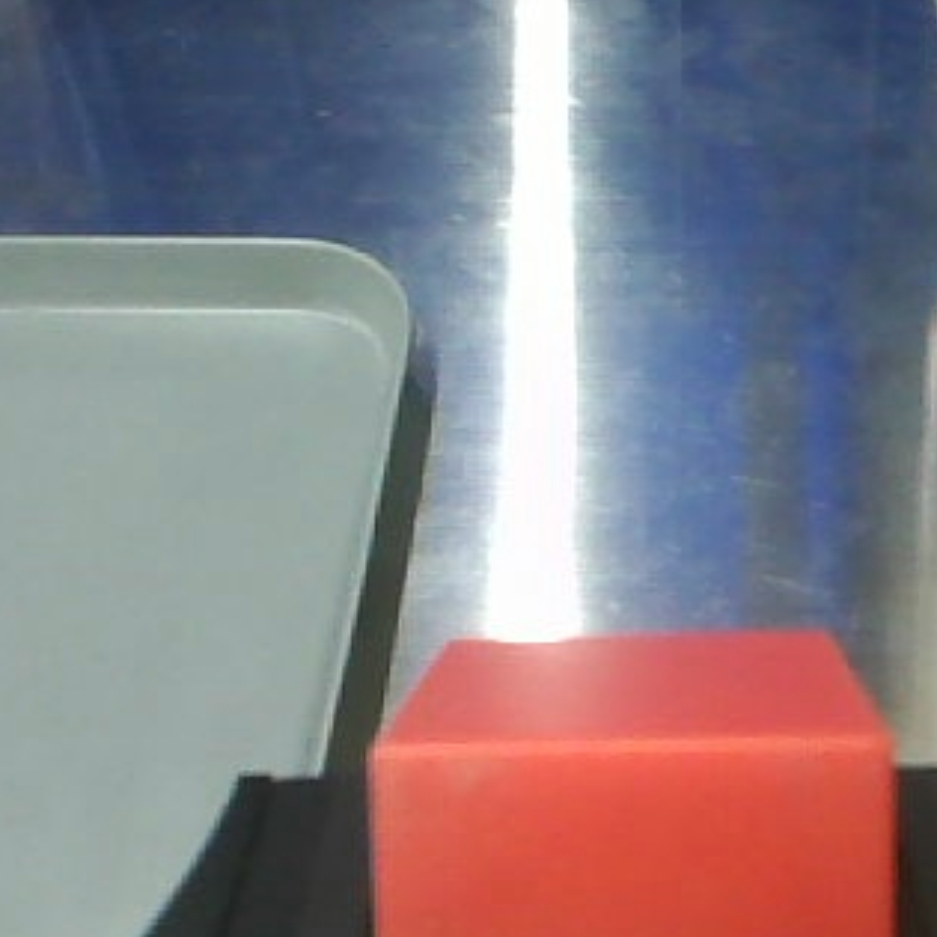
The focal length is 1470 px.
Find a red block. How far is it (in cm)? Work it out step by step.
Pixel: (638, 828)
Edge pixels: (376, 935), (890, 935)
Size in pixels = 890 − 376 = 514 px
Physical size ≈ 3.3 cm
Distance from the camera = focal length × physical size / size in pixels = 1470 × 3.3 / 514 = 9.4 cm
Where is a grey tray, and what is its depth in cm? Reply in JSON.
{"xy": [28, 501], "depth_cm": 33.9}
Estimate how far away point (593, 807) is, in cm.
9.2
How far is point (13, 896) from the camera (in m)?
0.281
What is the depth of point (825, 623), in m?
0.315
